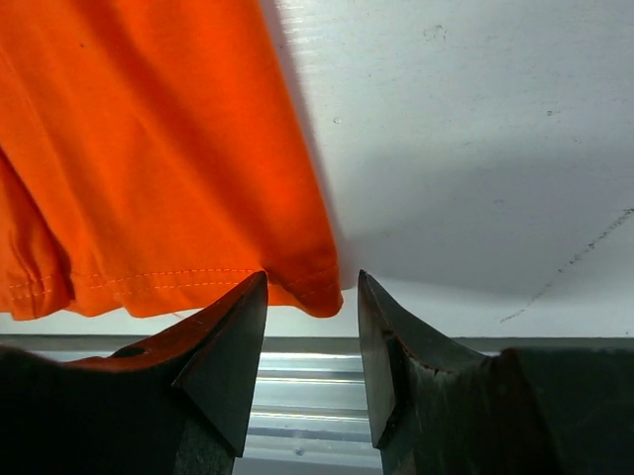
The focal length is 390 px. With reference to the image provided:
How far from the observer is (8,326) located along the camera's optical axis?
227 mm

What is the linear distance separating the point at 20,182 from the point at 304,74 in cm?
13.4

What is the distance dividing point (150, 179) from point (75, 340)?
0.446ft

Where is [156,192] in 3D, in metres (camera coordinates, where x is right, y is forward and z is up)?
(-0.065, 0.150, 0.017)

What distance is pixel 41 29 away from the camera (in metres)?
0.128

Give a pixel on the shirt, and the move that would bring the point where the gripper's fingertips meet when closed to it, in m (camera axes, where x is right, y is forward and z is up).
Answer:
(158, 148), offset (-0.054, -0.010, 0.050)

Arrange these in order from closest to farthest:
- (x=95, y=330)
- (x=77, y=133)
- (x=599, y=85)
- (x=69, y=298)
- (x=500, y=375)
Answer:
1. (x=500, y=375)
2. (x=599, y=85)
3. (x=77, y=133)
4. (x=69, y=298)
5. (x=95, y=330)

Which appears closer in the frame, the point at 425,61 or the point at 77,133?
the point at 425,61

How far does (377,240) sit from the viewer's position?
0.149 metres

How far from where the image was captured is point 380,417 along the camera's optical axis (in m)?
0.089

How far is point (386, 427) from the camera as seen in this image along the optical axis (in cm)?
8.0

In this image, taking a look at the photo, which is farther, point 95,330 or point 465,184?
point 95,330

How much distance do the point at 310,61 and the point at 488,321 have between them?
12.0 centimetres

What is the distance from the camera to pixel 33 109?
0.142 meters

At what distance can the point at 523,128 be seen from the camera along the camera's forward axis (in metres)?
0.119

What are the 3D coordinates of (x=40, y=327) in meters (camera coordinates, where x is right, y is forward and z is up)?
(-0.164, 0.222, -0.053)

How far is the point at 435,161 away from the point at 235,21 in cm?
7.6

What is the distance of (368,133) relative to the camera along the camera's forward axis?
129 millimetres
